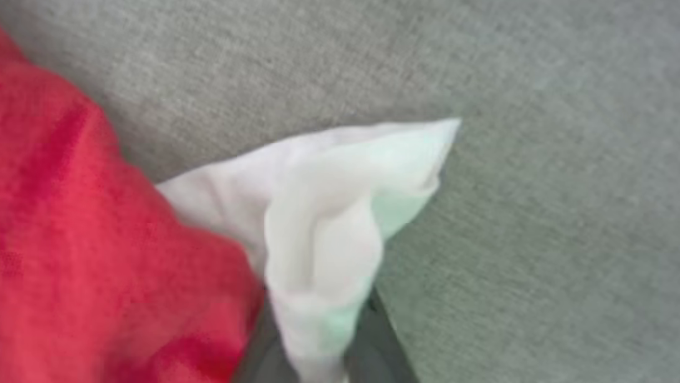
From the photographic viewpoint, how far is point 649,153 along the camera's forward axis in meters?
0.10

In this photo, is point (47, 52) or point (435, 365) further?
point (435, 365)

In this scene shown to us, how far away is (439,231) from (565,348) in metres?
0.05

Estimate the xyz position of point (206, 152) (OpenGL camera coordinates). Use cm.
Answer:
(-3.1, 0.9, -9.3)

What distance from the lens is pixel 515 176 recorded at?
0.330 ft

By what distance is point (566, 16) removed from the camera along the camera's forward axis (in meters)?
0.09

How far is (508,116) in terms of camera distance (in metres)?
0.10

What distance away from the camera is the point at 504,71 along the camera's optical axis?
0.309 ft

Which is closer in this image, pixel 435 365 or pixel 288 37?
pixel 288 37

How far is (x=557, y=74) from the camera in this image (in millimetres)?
96

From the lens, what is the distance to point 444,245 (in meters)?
0.10

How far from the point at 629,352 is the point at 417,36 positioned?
0.11m

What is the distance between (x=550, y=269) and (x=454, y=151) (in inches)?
1.68

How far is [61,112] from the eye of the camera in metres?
0.08

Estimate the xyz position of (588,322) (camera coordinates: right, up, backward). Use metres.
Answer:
(0.070, -0.037, -0.113)

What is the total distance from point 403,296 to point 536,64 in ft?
0.21

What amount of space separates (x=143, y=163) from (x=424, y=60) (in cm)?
6.8

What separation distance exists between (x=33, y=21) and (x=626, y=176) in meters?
0.14

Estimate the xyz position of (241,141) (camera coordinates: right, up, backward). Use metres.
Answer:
(-0.023, 0.012, -0.093)

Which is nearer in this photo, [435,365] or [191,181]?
[191,181]

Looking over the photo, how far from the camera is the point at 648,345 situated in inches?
4.62
